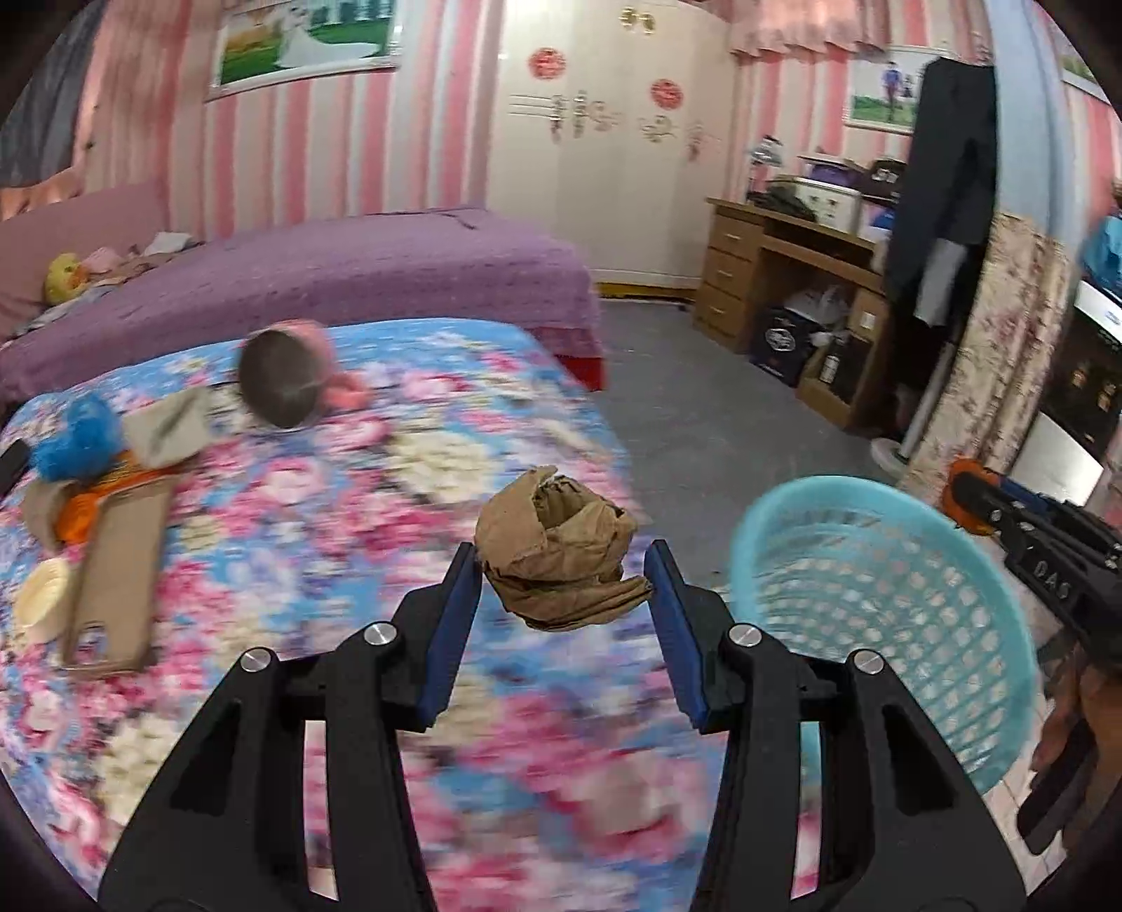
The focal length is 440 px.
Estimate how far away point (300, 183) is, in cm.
200.0
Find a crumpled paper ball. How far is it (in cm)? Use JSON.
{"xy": [557, 557], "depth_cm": 10.7}
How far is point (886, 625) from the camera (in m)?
0.277
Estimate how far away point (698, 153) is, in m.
2.191
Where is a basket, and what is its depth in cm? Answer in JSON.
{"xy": [891, 610], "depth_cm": 27.3}
